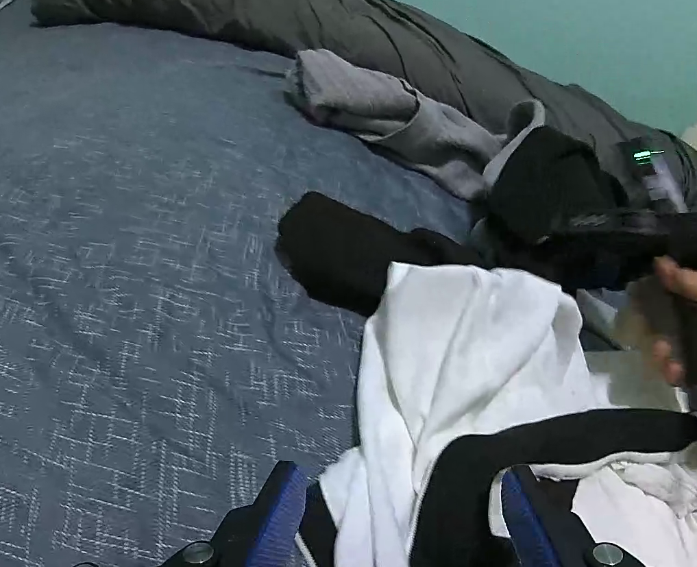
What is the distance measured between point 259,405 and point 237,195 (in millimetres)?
172

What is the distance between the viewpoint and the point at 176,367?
0.567 ft

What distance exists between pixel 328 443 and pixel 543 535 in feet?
0.375

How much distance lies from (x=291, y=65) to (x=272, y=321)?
0.558 metres

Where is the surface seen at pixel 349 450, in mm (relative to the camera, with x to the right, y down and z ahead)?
(0, 68, 164)

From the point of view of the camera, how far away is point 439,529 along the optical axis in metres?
0.130

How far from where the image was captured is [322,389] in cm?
19.5

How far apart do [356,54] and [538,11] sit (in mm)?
594

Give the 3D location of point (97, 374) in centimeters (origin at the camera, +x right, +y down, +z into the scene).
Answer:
(-10.8, 3.3, 15.4)

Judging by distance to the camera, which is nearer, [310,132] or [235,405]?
[235,405]

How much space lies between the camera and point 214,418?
0.161m

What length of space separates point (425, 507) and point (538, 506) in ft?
0.213

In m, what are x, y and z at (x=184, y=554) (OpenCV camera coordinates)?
(-0.037, 0.054, 0.070)

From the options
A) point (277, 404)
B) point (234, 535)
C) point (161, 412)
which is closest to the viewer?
point (234, 535)

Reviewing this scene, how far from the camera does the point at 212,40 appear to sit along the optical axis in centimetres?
61.8

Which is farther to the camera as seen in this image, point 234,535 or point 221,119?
point 221,119

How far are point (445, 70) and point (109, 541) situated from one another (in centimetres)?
82.8

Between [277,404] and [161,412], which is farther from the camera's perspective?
[277,404]

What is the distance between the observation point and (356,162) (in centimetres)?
43.0

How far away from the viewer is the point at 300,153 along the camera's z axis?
393mm

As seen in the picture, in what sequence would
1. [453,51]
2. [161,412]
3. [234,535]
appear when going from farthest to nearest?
[453,51]
[161,412]
[234,535]

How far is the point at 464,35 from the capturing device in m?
0.822

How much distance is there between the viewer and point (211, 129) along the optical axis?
36.6 cm
